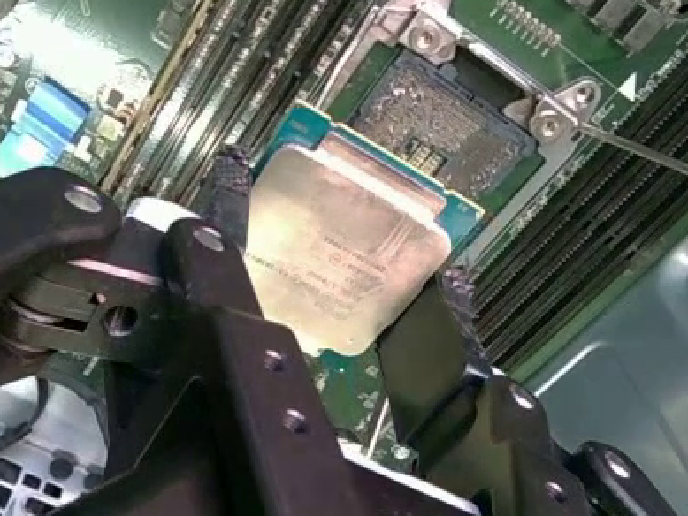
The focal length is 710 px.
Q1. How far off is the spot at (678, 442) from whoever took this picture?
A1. 20.6 cm

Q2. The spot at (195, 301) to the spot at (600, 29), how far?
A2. 16.1 cm

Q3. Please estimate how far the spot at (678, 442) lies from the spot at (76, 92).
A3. 20.3 cm

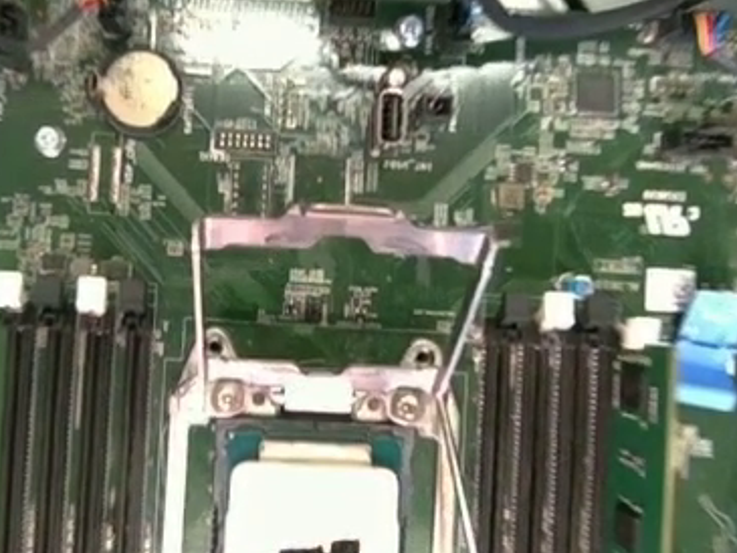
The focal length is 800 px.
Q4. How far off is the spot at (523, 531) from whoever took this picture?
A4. 21.5 cm

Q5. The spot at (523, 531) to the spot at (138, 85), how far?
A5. 15.3 cm

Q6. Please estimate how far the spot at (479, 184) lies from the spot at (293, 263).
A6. 5.4 cm

